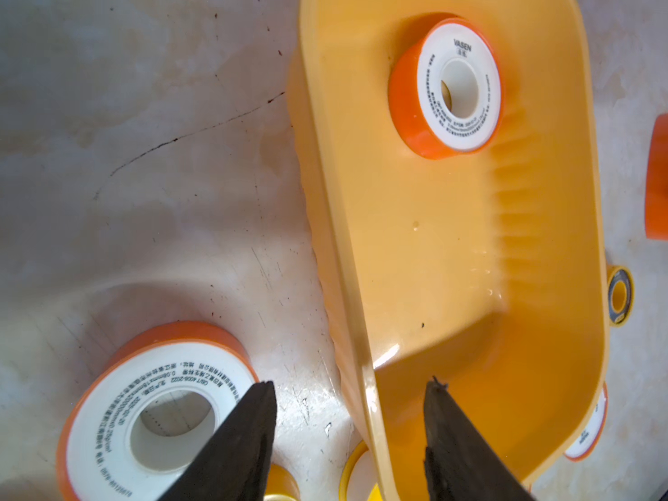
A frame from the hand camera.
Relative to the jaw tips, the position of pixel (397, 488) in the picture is lower.
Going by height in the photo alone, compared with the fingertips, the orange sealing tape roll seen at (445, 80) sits higher.
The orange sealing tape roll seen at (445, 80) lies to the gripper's right.
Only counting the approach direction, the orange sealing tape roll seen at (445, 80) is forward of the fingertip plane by 0.14 metres.
